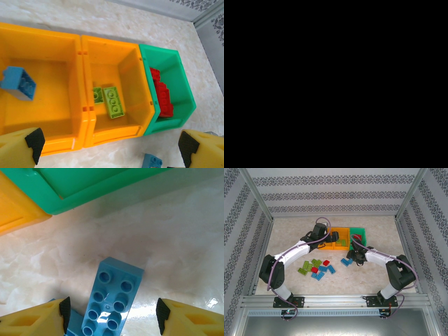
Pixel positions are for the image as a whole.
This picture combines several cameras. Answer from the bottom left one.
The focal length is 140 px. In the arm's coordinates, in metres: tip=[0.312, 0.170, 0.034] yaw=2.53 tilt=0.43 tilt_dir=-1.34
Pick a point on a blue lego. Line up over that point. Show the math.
Blue lego: at (115, 297)
Spot straight below the gripper: (115, 302)
Error right in the picture ≈ 0.000 m
Error up in the picture ≈ 0.002 m
Picture right, in the arm's axes = (cos(yaw), sin(yaw)) = (cos(2.53), sin(2.53)) = (-0.819, 0.574)
Picture up, in the arm's axes = (-sin(yaw), cos(yaw)) = (-0.574, -0.819)
Move = error right × picture right + error up × picture up = 0.000 × (-0.819, 0.574) + 0.002 × (-0.574, -0.819) = (-0.001, -0.002) m
New position = tip + move = (0.312, 0.170) + (-0.001, -0.002) = (0.311, 0.168) m
Distance to move = √((-0.001)² + (-0.002)²) = 0.002 m
Already lined up (within 0.02 m)? 0.002 < 0.02, so yes
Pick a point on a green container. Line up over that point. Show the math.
Green container: at (87, 189)
Spot straight below the gripper: (115, 302)
Error right in the picture ≈ -0.011 m
Error up in the picture ≈ 0.073 m
Picture right, in the arm's axes = (cos(yaw), sin(yaw)) = (cos(2.53), sin(2.53)) = (-0.819, 0.574)
Picture up, in the arm's axes = (-sin(yaw), cos(yaw)) = (-0.574, -0.819)
Move = error right × picture right + error up × picture up = -0.011 × (-0.819, 0.574) + 0.073 × (-0.574, -0.819) = (-0.033, -0.066) m
New position = tip + move = (0.312, 0.170) + (-0.033, -0.066) = (0.279, 0.104) m
Distance to move = √((-0.033)² + (-0.066)²) = 0.074 m
Already lined up (within 0.02 m)? 0.074 ≥ 0.02, so no
